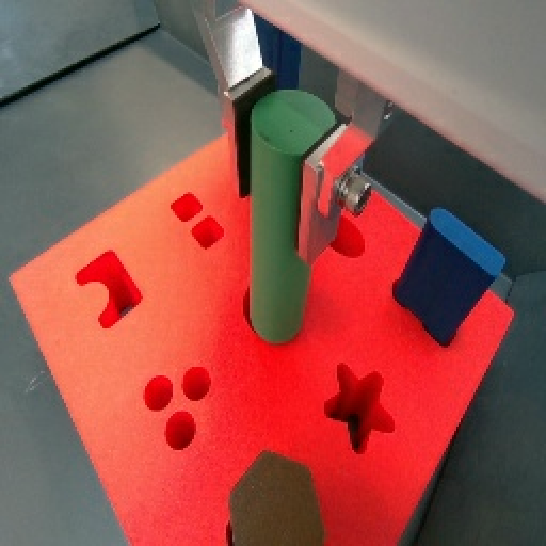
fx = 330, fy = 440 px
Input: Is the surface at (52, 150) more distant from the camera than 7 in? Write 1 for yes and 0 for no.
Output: 1
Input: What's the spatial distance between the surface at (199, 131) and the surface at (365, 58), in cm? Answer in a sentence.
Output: The distance separating the surface at (199, 131) and the surface at (365, 58) is roughly 31.8 cm.
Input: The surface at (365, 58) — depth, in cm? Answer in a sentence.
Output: The estimated depth of the surface at (365, 58) from the camera is 7.3 cm.
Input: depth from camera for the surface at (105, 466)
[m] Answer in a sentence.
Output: The distance from the camera to the surface at (105, 466) is 0.159 m.
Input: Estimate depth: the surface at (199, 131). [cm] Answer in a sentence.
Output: Measured from the camera, the surface at (199, 131) is 36.6 cm away.
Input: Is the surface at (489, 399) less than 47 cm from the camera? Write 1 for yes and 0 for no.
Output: 1
